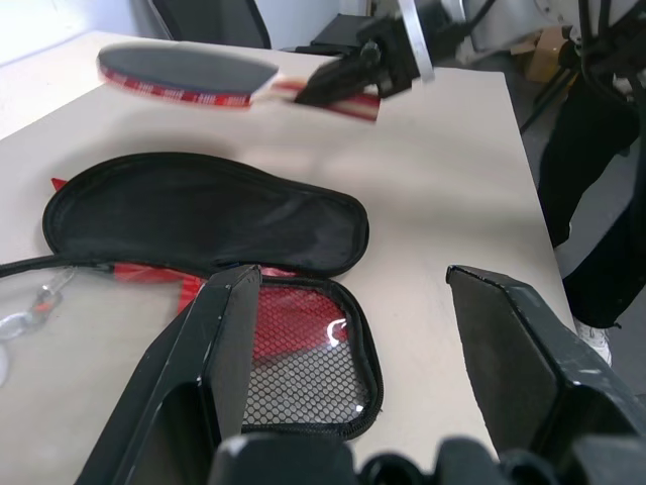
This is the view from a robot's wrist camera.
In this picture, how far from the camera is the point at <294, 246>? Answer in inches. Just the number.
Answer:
12.3
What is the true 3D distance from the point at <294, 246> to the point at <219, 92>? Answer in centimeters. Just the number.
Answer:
13.4
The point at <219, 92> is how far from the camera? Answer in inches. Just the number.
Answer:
12.2
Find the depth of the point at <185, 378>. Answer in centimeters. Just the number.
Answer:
6.0
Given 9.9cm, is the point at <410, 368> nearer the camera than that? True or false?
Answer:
false
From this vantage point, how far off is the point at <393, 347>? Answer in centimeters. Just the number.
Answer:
25.8
